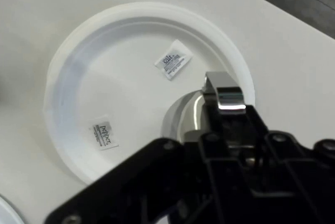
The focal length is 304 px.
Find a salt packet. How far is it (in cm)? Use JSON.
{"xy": [173, 60], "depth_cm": 32.7}
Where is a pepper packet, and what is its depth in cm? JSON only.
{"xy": [103, 133], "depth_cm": 35.0}
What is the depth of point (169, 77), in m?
0.332
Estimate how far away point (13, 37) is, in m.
0.324
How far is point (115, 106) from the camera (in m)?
0.342
